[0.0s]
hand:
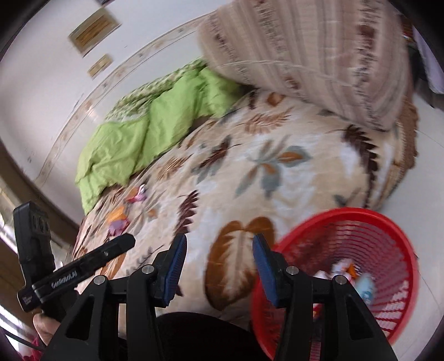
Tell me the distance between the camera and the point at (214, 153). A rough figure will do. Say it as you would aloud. four hundred seventy-four millimetres
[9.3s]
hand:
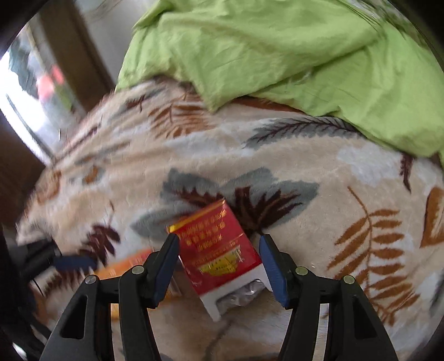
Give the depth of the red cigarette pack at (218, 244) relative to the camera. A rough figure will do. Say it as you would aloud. one hundred twenty-one millimetres
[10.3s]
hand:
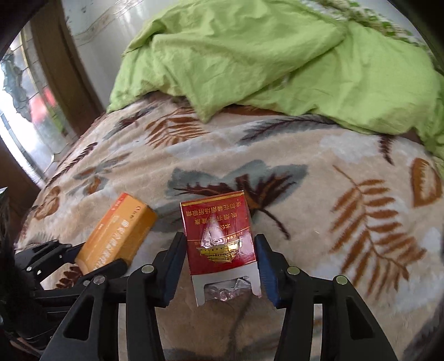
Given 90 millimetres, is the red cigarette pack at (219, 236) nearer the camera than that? no
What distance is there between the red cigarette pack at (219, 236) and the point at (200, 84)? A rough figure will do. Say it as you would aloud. two hundred forty-six millimetres
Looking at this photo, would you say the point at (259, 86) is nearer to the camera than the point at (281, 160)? no
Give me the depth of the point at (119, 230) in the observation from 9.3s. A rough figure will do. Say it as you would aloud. one hundred sixty-seven millimetres
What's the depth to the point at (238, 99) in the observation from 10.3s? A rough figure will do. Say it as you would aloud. two hundred fifty-five millimetres
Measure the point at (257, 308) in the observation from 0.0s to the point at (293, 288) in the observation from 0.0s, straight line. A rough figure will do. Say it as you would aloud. one hundred thirty-one millimetres
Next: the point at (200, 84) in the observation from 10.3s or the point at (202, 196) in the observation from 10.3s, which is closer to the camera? the point at (202, 196) in the observation from 10.3s
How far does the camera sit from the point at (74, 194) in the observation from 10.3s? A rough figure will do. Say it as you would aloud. two hundred forty-two millimetres
